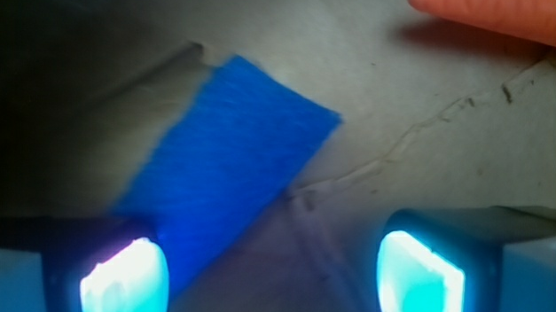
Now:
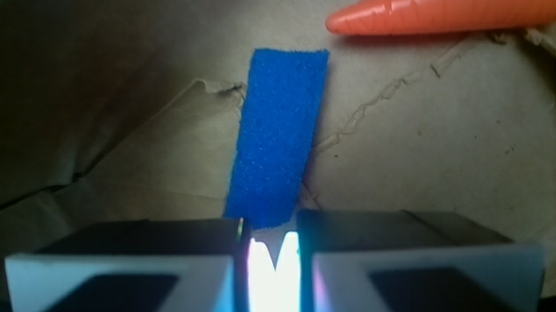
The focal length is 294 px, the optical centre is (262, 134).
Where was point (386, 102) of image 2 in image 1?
[446, 126]
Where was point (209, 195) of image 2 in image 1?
hidden
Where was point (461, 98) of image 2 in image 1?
[529, 135]
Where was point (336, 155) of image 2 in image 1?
[373, 191]
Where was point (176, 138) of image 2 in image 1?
[134, 135]
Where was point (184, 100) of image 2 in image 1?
[157, 78]
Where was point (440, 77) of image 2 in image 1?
[511, 103]
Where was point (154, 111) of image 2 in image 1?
[106, 87]
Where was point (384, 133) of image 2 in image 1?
[439, 168]
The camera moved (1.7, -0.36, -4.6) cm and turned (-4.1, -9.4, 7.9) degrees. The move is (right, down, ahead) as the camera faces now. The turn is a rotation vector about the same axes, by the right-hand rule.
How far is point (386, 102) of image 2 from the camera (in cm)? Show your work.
Match in image 1: (446, 126)
Lens distortion: small
With the camera's turn undone = (446, 126) rotated by (4.1, 9.4, -7.9) degrees = (518, 70)
Disparity in x = 518 - 386 = 132 px
Pixels from centre = 518 - 262 = 256 px
Depth = (focal length · move right - pixels from centre · move ahead) / disparity = (294 · 1.7 - 256 · (-4.6)) / 132 = (499.8 - (-1177.6)) / 132 = 1677.4 / 132 = 12.7 cm
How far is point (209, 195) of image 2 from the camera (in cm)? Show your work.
Match in image 1: hidden, so can't triangulate
Depth by eye ≈ 13.7 cm
